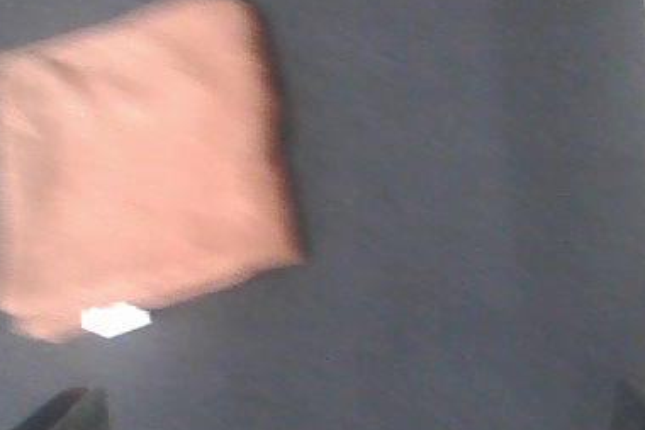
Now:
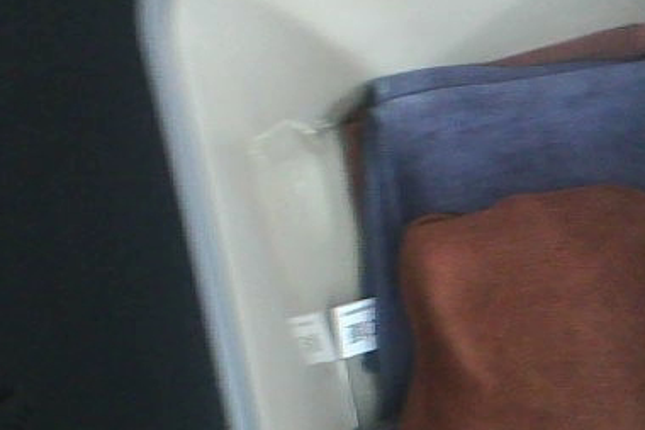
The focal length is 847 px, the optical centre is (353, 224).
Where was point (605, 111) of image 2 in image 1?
out of view
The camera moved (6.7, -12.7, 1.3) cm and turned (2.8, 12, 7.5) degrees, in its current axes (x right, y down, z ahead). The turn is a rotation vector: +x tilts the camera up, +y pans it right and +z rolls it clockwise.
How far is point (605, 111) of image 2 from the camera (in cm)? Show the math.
Same point in image 1: out of view, so can't triangulate
Depth ≈ 41.8 cm
